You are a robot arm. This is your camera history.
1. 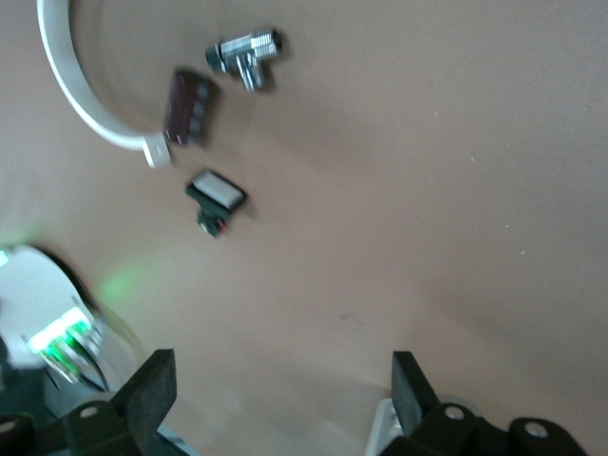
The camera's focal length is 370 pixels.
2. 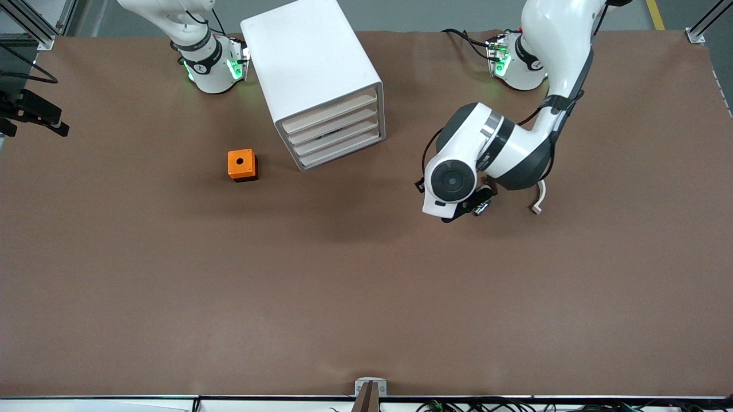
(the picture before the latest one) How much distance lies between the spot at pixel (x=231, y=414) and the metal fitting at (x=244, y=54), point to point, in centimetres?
51.6

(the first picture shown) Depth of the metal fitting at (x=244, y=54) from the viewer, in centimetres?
27.4

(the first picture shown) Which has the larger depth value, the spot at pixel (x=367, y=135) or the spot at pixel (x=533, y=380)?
spot at pixel (x=533, y=380)

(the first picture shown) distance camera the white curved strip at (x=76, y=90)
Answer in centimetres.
36.0

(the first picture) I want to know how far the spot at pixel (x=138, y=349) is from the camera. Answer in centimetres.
58.5

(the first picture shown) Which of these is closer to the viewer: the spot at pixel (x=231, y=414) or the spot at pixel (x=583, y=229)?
spot at pixel (x=583, y=229)

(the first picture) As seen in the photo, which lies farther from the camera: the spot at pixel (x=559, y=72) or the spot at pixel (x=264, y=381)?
spot at pixel (x=264, y=381)

